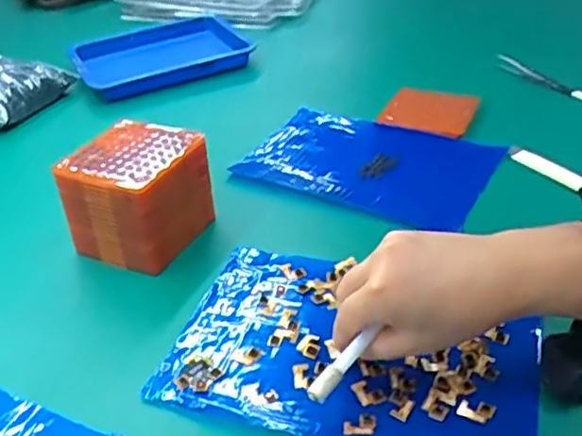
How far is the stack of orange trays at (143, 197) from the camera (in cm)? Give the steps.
Opposite edges: (59, 196), (213, 196)
Actual size ≈ 12.3 cm
Size in the image = 213 - 59 = 154 px
Focal length ≈ 620 px
Distance from the camera = focal length · actual size / size in the image = 620 · 12.3 / 154 = 49.5 cm
